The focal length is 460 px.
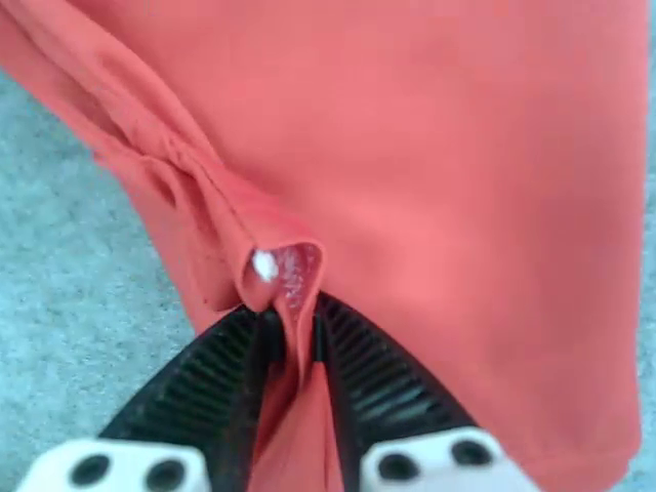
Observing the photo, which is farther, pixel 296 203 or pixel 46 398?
pixel 46 398

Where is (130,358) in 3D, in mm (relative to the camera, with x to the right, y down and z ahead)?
(-71, 44, 174)

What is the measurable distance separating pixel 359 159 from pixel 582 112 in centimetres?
5.8

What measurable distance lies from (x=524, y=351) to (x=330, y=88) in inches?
4.00

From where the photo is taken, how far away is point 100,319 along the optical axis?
0.545 ft

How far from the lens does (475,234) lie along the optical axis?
13.4 centimetres

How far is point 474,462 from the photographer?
0.076 metres

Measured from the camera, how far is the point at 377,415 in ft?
0.286

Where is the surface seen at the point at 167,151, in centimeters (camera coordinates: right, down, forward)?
(-4.1, -2.3, 12.2)

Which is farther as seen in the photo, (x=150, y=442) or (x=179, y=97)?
(x=179, y=97)

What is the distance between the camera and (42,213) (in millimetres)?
147

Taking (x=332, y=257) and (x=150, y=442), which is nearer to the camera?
(x=150, y=442)

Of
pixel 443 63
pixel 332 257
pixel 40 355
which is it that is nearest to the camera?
pixel 443 63

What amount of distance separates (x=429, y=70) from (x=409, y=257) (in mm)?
52

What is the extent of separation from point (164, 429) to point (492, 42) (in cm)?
11.1

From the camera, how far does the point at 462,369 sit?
0.152 meters

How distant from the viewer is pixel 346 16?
113 mm

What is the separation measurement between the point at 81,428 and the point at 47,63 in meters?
0.149

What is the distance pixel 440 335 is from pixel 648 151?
77 mm

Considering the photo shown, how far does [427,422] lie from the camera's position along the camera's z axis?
0.085m

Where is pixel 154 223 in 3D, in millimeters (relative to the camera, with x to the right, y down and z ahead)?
(-50, -5, 140)

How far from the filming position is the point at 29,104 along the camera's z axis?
13.0 cm

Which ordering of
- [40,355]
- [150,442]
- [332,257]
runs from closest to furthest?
[150,442], [332,257], [40,355]
